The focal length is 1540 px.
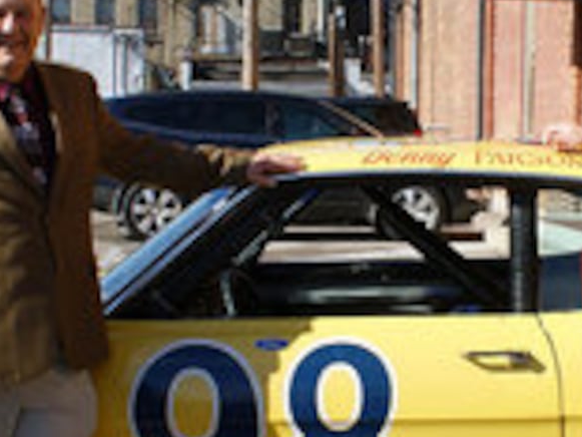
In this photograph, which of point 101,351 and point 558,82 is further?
point 558,82

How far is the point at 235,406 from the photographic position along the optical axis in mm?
4029

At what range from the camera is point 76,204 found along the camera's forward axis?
13.1 feet

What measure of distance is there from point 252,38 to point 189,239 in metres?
32.4

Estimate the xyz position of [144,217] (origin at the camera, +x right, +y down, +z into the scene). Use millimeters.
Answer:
(-1608, -2, 17127)

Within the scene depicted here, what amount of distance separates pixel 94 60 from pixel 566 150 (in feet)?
173

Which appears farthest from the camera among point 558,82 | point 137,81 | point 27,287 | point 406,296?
point 137,81

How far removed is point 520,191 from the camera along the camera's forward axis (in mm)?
4275

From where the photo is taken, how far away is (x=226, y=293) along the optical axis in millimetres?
4511

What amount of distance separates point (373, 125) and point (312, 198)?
14.5 m

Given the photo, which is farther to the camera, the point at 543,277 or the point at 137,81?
the point at 137,81

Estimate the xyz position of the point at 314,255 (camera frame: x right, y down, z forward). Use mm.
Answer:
(81, 127, 5340)

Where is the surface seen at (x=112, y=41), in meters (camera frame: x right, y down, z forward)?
(-6.33, -6.29, 55.63)

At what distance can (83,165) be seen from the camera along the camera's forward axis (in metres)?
4.04

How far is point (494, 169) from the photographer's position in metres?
4.28

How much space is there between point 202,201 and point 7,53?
3.31ft

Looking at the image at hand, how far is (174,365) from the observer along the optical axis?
4.09 meters

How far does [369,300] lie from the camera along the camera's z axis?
4828 millimetres

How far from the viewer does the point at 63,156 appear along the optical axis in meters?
3.96

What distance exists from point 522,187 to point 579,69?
15.0 metres

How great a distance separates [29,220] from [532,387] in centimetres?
135

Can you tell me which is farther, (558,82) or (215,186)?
(558,82)

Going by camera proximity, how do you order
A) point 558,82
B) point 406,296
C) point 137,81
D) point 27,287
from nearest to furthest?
1. point 27,287
2. point 406,296
3. point 558,82
4. point 137,81
